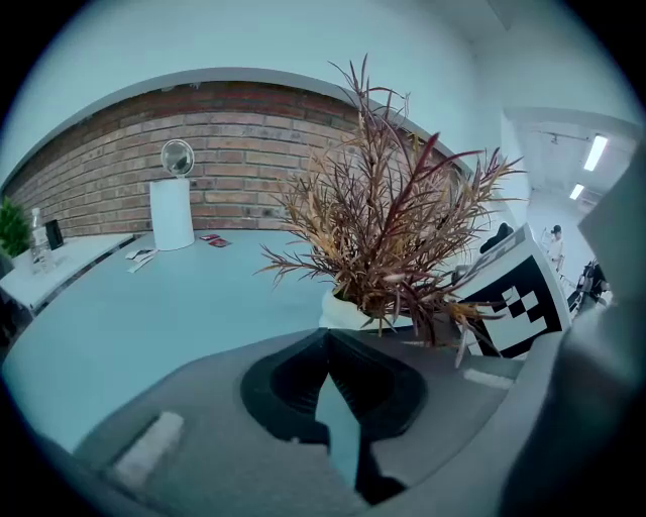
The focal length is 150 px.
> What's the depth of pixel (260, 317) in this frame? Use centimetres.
approximately 22.0 centimetres
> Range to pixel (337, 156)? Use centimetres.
approximately 64.2 centimetres
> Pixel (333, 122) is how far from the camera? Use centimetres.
approximately 57.7 centimetres
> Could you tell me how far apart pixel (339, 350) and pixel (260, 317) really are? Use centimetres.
approximately 17.5 centimetres
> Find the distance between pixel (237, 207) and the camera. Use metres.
approximately 0.603 metres
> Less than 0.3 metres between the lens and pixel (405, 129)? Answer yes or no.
no
